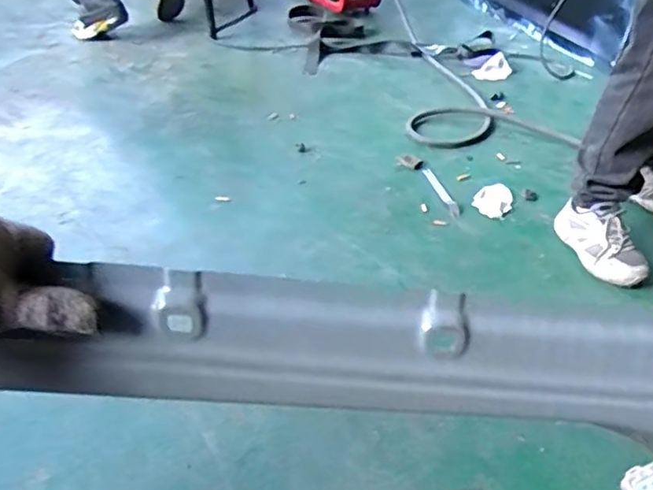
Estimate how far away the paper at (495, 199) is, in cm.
151.6
